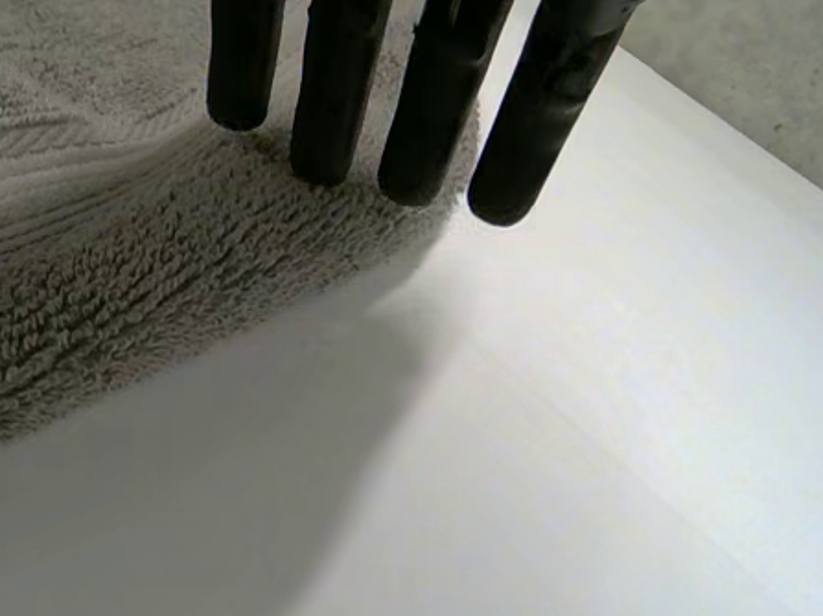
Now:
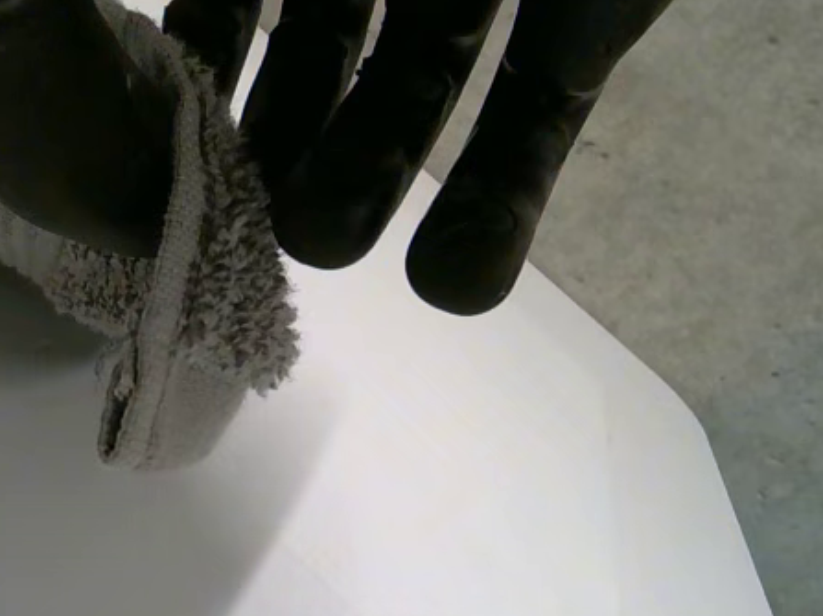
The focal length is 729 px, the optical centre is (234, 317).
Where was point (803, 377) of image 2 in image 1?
out of view
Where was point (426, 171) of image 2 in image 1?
[681, 90]
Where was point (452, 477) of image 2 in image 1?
[814, 435]
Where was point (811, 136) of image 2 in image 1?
out of view
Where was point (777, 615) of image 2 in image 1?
out of view
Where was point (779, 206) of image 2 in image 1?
out of view
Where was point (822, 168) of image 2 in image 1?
out of view
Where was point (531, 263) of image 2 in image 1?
[817, 186]
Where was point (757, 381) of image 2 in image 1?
out of view
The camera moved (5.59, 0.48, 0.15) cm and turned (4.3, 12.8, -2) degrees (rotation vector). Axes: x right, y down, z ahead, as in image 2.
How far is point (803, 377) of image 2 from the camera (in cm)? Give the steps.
Match in image 1: out of view, so can't triangulate
Estimated depth ≈ 61.7 cm
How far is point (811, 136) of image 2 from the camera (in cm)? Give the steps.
Match in image 1: out of view, so can't triangulate
Estimated depth ≈ 56.3 cm
